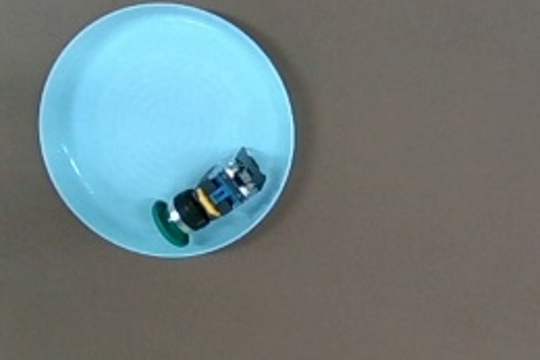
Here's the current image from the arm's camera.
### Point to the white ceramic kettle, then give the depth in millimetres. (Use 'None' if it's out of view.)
None

### Point to a light blue plate, then give the depth in millimetres. (Use 'None' if it's out of view.)
(131, 121), 600mm

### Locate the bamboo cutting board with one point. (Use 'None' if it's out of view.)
None

### Find a green cap. Give the pixel, then the depth in millimetres. (Use 'None' if it's out of view.)
(214, 194), 574mm

